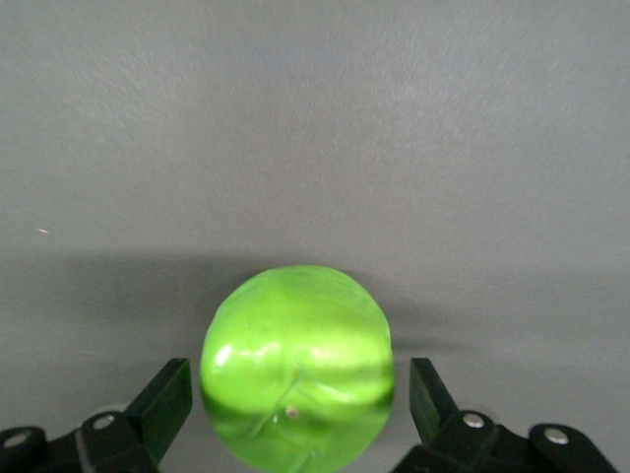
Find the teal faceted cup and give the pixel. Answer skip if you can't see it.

skip

How far does the spot at pixel 235,246 lie from the point of view of this shot?

185 mm, roughly.

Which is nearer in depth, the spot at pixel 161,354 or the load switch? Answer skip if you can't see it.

skip

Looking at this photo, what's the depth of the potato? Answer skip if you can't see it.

skip

Give a pixel on the apple, and its distance along the optical axis in mm. Answer skip if you can't see it.

296,380, 122 mm

